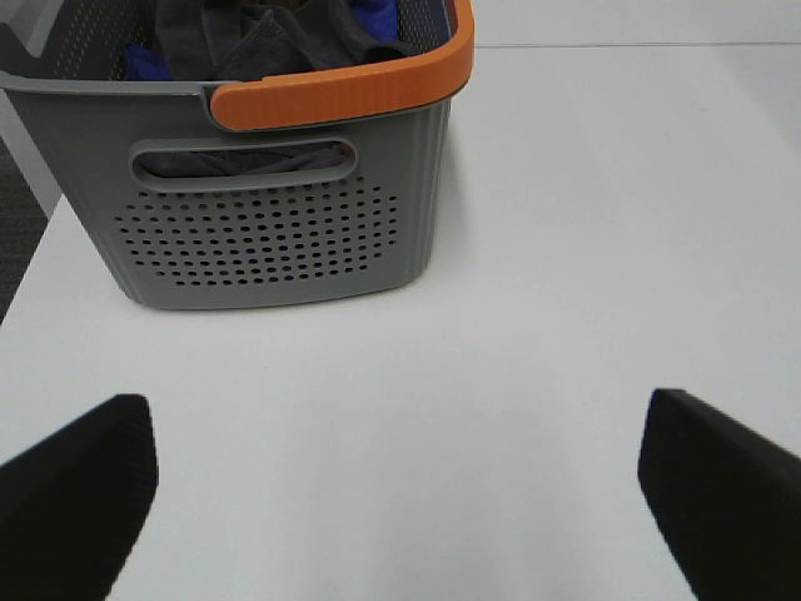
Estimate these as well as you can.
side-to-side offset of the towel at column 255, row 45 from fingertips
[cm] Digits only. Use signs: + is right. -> -10.0
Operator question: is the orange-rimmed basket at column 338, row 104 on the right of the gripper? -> Nope
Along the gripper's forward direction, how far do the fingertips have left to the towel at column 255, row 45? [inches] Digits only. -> 15.3
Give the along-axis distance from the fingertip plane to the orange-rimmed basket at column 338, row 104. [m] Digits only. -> 0.219
